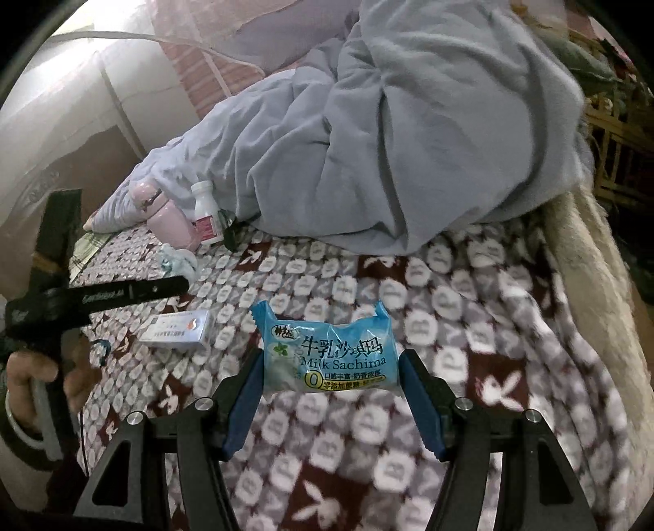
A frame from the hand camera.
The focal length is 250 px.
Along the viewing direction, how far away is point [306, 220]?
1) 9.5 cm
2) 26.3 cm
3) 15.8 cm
2)
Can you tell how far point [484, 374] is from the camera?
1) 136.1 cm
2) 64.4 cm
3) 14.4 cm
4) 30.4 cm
3)
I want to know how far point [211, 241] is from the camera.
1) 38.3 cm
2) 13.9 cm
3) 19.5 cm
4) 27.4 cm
1)
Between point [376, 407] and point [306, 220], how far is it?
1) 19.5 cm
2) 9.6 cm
1)
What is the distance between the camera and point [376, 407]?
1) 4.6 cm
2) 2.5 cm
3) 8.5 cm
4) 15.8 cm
4)
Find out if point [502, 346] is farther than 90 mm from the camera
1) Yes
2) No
1)
